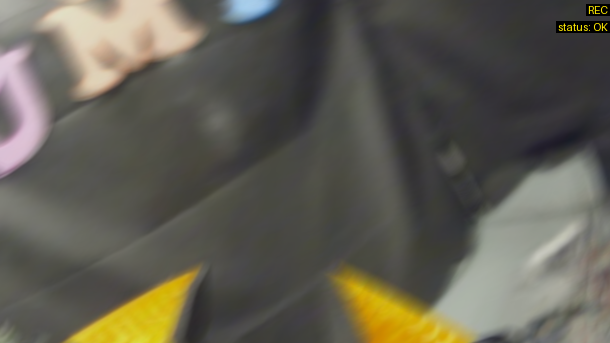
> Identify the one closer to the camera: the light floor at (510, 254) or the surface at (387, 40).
the light floor at (510, 254)
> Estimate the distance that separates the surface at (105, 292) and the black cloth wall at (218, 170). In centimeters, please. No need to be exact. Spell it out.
forty centimetres
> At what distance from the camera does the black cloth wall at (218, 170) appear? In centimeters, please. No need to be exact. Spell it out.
seventy-two centimetres
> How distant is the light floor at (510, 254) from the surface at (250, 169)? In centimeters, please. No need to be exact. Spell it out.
sixty-nine centimetres
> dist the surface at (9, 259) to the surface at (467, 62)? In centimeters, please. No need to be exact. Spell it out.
one hundred thirty centimetres
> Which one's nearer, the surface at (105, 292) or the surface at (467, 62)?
the surface at (105, 292)
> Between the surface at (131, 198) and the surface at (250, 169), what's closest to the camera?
the surface at (131, 198)
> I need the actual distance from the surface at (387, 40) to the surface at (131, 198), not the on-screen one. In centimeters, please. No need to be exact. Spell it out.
eighty-nine centimetres
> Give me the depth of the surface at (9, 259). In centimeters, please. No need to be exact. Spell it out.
fifty-one centimetres
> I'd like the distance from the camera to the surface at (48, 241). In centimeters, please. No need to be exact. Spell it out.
fifty-six centimetres
